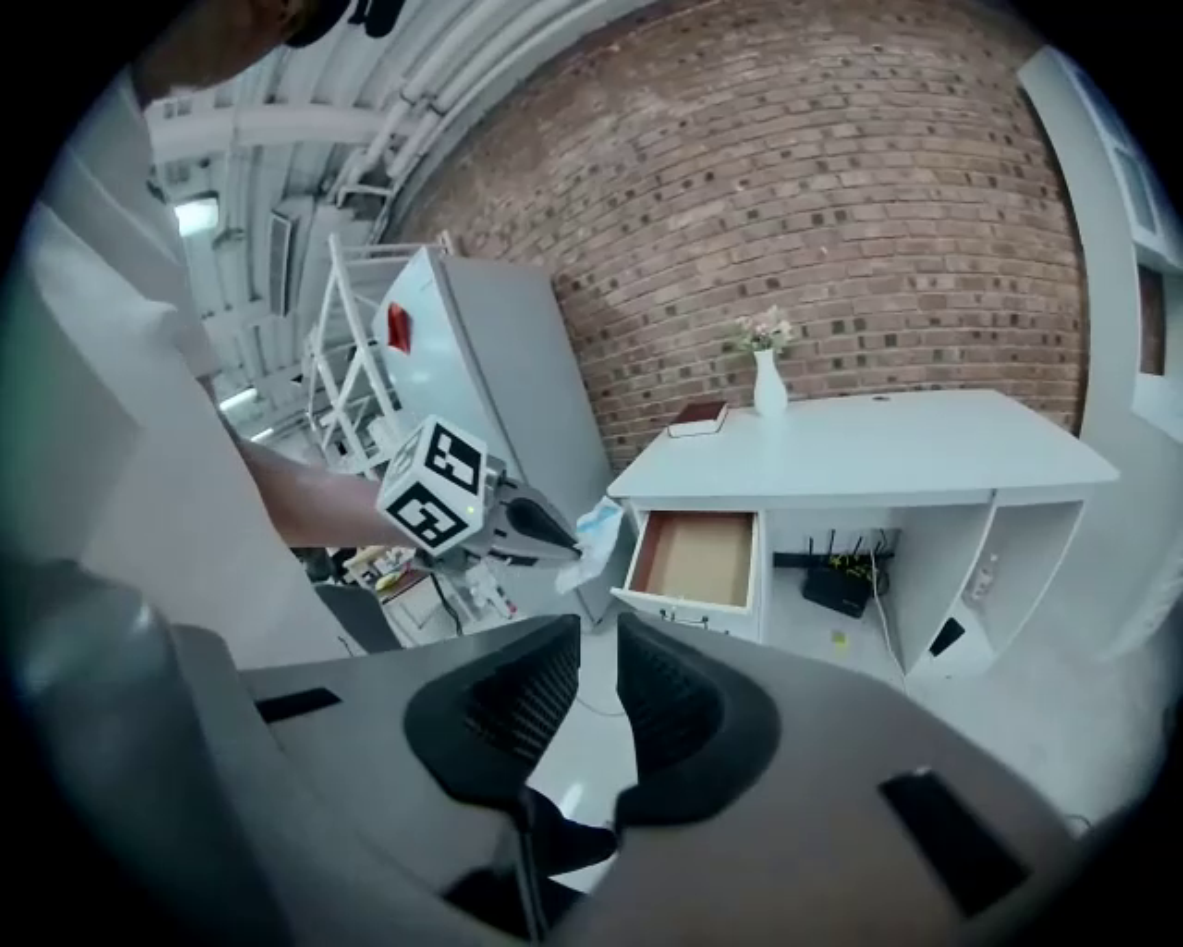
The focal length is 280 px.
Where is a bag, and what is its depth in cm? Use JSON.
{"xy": [597, 539], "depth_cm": 30.3}
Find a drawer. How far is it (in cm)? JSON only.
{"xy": [699, 553], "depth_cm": 75.6}
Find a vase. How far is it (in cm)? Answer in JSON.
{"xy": [766, 380], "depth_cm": 79.9}
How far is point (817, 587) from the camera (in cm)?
97.4
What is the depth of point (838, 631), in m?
0.793
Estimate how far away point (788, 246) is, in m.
0.681
